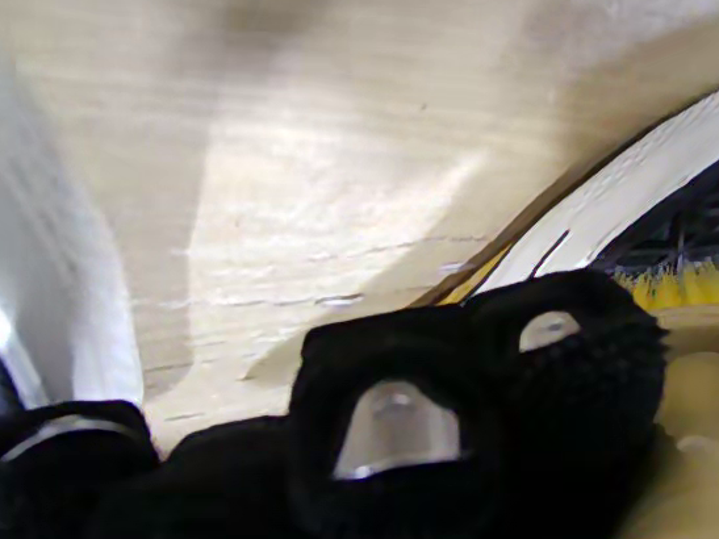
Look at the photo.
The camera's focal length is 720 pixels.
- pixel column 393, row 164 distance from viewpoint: 190 millimetres.
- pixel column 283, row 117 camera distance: 157 millimetres.
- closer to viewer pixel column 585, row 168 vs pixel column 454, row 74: Pixel column 454, row 74.
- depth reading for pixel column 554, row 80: 179 millimetres.
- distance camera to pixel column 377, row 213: 211 millimetres.
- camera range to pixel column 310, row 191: 188 millimetres.
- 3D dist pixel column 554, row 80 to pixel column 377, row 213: 62 millimetres.
